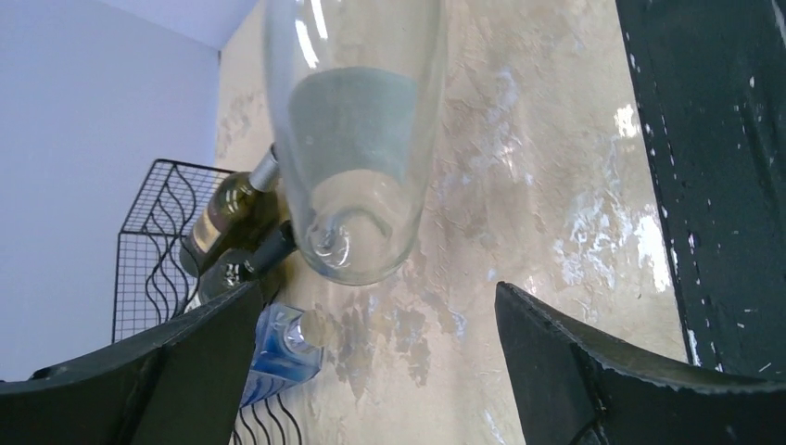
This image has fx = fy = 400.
Q: Operator check: the bottle at column 293, row 331 left or right of TCP? Tell me briefly.
A: I'd say left.
Q: Camera distance of the bottle at column 293, row 331? Tell me briefly.
A: About 34.0 centimeters.
